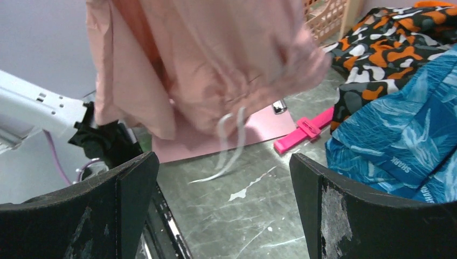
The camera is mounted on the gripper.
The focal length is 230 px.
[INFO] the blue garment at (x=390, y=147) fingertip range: 28 cm.
